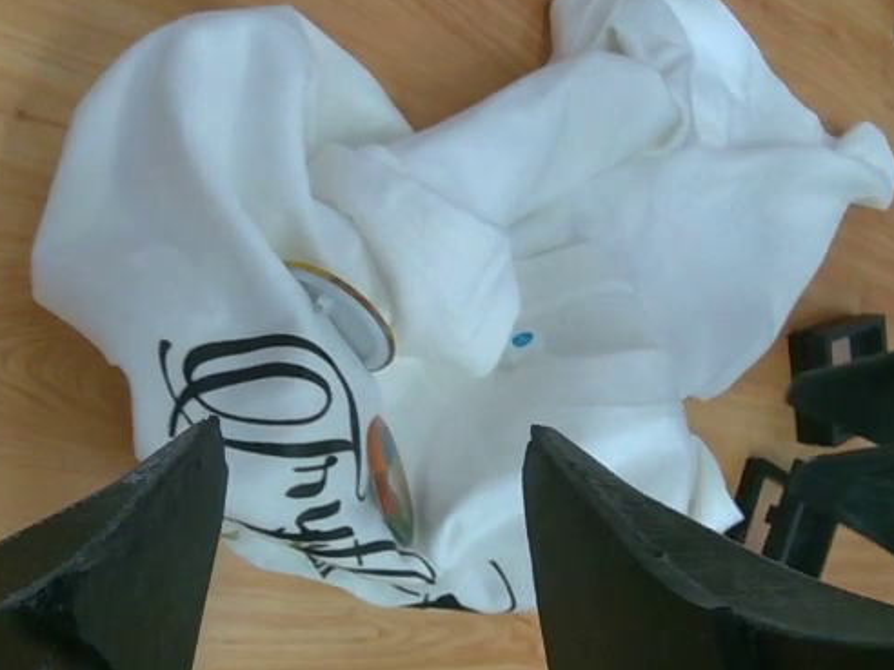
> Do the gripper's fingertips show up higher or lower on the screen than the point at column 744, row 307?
lower
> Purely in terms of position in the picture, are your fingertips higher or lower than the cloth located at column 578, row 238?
lower
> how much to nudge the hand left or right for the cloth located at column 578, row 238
right by 8.6 cm
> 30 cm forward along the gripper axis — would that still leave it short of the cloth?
no
